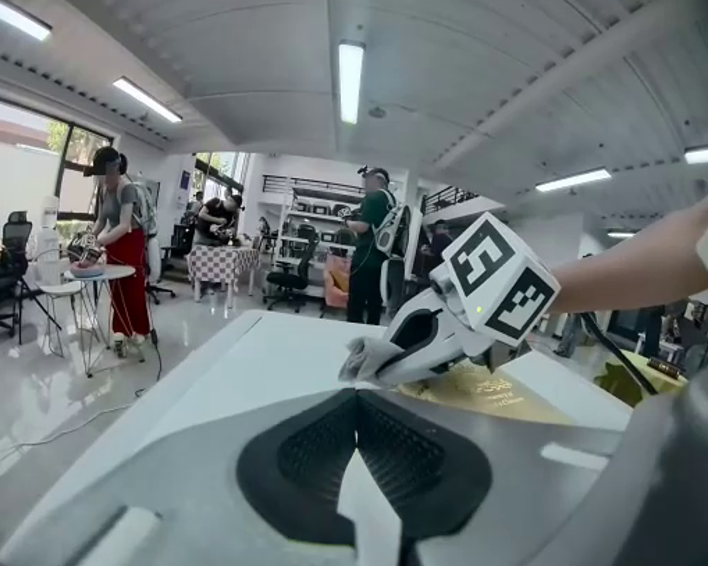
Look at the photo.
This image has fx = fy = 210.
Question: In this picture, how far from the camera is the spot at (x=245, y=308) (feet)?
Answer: 8.9ft.

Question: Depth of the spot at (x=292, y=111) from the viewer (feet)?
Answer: 8.3ft.

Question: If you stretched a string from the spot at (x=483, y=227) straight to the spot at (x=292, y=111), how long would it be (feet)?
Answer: 11.7ft.

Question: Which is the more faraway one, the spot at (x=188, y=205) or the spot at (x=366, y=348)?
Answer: The spot at (x=188, y=205).

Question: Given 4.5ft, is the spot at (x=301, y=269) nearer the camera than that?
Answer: No.

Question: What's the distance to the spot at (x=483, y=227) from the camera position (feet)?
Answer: 0.5ft.

